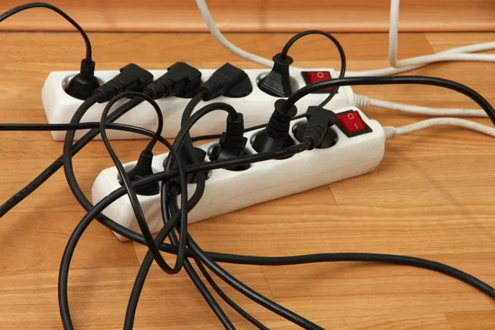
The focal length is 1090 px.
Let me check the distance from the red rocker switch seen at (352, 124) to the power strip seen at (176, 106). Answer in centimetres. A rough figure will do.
19 cm
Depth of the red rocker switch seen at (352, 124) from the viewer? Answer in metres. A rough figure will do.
1.14 m
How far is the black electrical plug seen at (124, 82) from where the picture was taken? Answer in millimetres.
1112 mm
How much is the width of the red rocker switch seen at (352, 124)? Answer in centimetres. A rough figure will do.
3 cm
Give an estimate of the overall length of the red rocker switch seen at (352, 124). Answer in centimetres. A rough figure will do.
4 cm
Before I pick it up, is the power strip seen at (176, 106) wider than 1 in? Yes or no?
Yes
